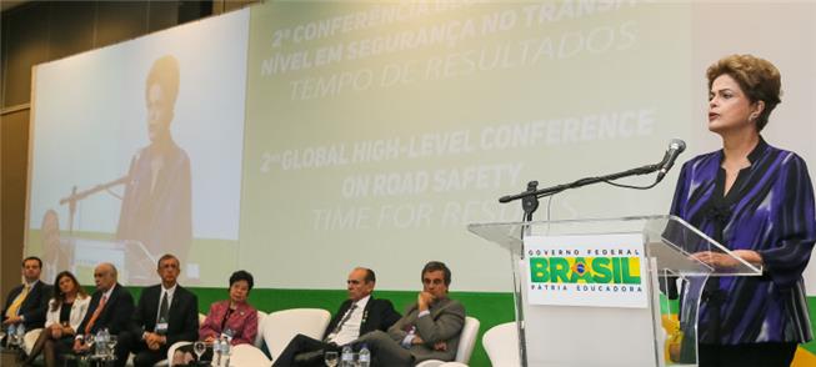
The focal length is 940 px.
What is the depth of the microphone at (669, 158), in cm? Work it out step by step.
Edge pixels: (683, 140), (655, 181)
Physical size parallel to the image plane ≈ 14.1 cm
Apparent size = sqrt((683 - 655)^2 + (181 - 140)^2) = 50 px
Depth = focal length * physical size / apparent size = 940 * 14.1 / 50 = 265.1 cm
